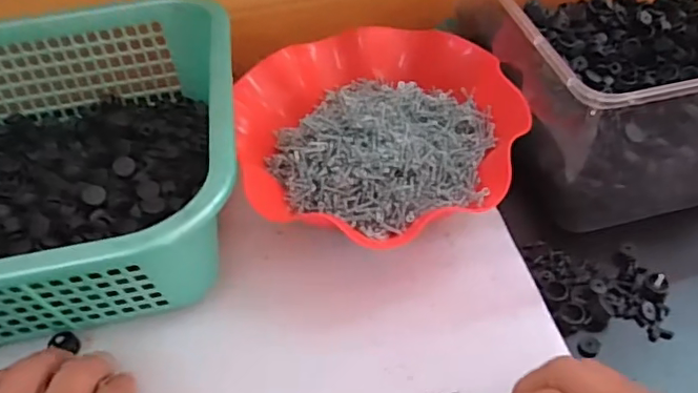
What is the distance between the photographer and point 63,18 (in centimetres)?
53.1

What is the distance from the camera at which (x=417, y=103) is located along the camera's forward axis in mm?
449

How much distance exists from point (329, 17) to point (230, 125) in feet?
0.92

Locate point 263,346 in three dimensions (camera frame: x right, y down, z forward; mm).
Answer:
(-57, 100, 393)

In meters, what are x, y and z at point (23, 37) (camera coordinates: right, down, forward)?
(-0.278, -0.136, 0.535)

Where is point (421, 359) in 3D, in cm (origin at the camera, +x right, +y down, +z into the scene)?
(4.6, 10.3, 36.6)

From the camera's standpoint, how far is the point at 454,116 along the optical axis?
44.0 cm

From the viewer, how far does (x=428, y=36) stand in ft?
1.67

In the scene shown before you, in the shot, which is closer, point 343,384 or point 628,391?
point 628,391

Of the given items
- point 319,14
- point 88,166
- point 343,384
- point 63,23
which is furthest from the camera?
point 319,14

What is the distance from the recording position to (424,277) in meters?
0.41

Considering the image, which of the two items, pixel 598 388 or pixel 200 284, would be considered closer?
pixel 598 388

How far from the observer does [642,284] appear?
15.46 inches

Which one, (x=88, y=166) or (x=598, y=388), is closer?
(x=598, y=388)

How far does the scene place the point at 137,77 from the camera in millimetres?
561

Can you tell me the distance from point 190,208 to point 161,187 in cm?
12.8

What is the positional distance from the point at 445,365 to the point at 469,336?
0.03m

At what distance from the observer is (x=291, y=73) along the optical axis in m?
0.52

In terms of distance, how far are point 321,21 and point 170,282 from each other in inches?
13.86

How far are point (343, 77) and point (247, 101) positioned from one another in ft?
0.30

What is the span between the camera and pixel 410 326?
0.39 meters

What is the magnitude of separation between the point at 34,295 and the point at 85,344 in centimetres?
6.0

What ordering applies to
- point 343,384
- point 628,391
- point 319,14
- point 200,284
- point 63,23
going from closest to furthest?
point 628,391, point 343,384, point 200,284, point 63,23, point 319,14
